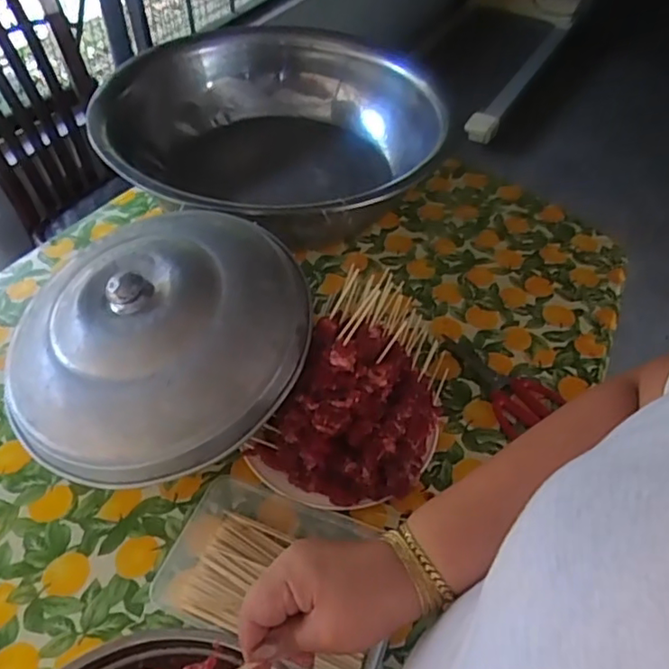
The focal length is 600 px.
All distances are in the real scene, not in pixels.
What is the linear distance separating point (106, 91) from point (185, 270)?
52.6 centimetres

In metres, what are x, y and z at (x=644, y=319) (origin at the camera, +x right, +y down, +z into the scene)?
(1.145, -0.055, 2.232)

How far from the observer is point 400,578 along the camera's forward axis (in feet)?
1.280

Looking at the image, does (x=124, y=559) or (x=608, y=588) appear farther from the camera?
(x=124, y=559)

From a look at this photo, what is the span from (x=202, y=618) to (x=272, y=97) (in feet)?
3.202

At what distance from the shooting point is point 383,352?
2.316 feet

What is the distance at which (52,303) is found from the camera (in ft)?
2.274

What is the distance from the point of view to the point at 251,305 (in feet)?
2.178

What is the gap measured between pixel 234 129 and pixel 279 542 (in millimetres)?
885

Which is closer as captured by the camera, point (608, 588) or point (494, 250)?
point (608, 588)

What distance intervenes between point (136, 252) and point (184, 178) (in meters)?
0.499

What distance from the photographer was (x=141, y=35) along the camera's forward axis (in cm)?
186.7

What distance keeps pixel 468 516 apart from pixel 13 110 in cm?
151.0

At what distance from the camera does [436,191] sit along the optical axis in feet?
3.848

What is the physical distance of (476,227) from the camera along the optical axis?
1101 mm

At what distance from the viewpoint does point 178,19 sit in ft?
6.667

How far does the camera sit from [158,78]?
1145 millimetres

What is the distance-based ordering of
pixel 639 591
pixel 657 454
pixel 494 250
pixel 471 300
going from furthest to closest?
1. pixel 494 250
2. pixel 471 300
3. pixel 657 454
4. pixel 639 591

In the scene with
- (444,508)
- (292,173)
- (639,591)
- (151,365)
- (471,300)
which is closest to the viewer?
(639,591)

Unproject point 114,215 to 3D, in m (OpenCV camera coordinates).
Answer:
(-0.388, -0.211, 1.067)

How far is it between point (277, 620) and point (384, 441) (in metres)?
0.317

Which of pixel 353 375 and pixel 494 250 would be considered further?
pixel 494 250

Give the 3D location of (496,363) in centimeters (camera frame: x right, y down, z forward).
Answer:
(23.6, 4.3, 88.1)
